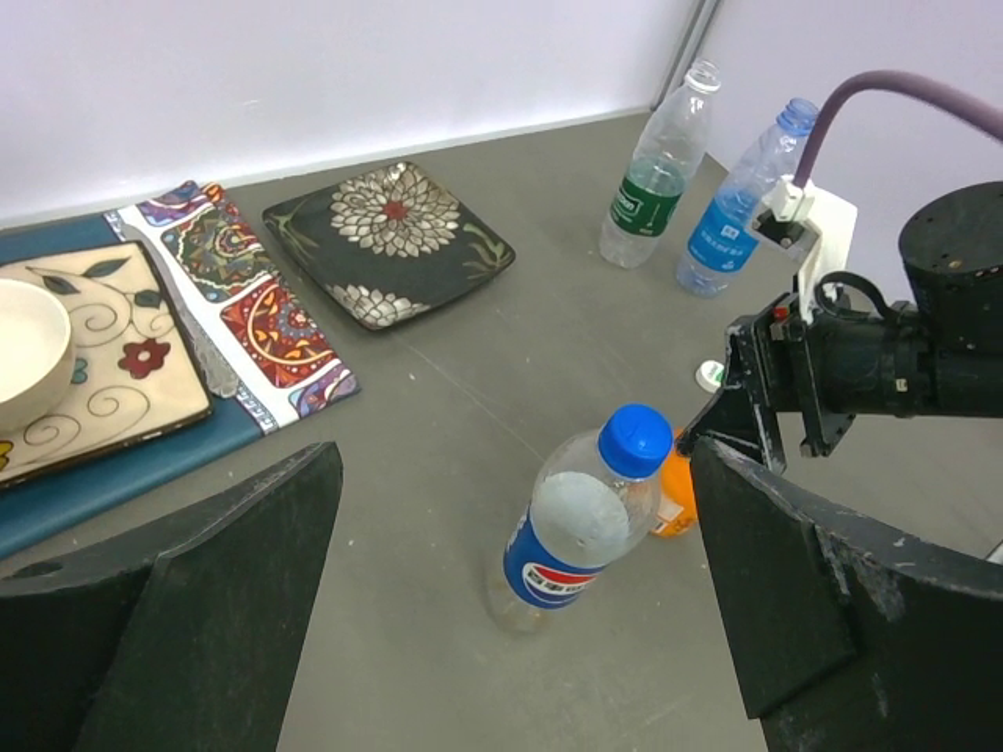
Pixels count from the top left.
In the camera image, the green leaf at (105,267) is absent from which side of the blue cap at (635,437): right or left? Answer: right
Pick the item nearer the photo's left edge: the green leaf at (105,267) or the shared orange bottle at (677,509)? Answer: the green leaf
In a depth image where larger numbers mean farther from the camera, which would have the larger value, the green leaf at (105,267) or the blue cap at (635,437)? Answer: the green leaf
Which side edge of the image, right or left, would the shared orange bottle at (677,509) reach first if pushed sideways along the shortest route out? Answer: right
